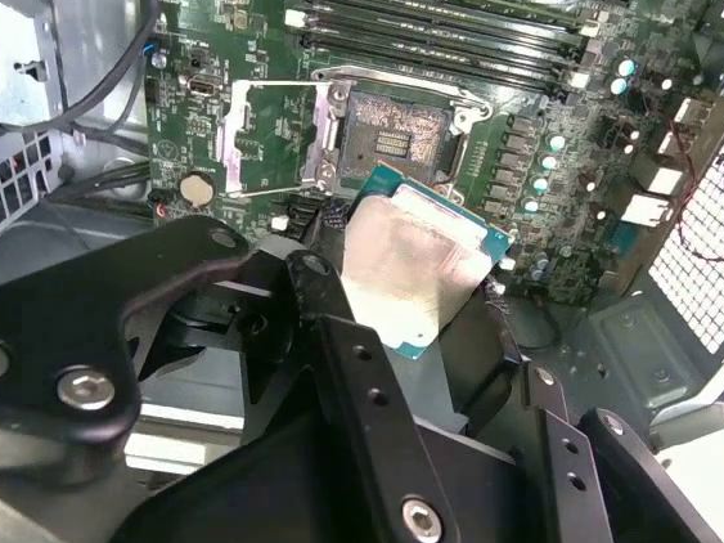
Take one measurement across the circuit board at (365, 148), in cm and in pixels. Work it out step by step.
True size ≈ 29.5 cm
Edges: (151, 148), (655, 148)
Size in the image = 655 − 151 = 504 px
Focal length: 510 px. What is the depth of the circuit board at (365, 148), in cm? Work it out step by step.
Distance = focal length × true size / size in the image = 510 × 29.5 / 504 = 29.9 cm
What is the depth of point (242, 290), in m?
0.102
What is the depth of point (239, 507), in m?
0.061
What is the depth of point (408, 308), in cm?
15.2
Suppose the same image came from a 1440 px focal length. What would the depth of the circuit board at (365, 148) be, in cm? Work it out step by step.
Distance = focal length × true size / size in the image = 1440 × 29.5 / 504 = 84.3 cm
